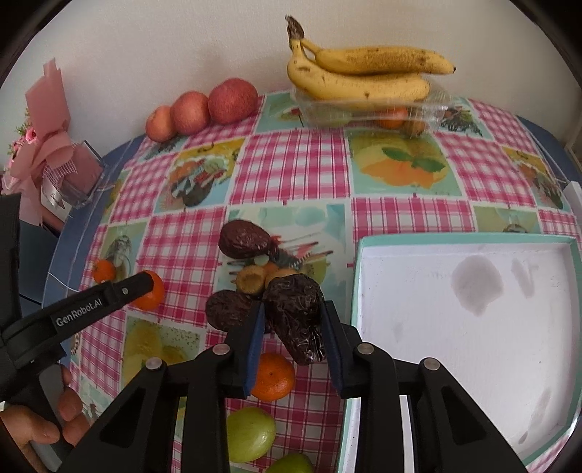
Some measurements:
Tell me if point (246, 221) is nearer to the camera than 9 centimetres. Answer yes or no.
No.
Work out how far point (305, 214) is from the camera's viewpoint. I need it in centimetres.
Around 20.1 centimetres.
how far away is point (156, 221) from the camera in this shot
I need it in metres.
Around 0.249 metres.
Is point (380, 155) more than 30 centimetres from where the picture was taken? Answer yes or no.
No.
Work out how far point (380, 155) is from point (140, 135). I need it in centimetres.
Around 53.0 centimetres.
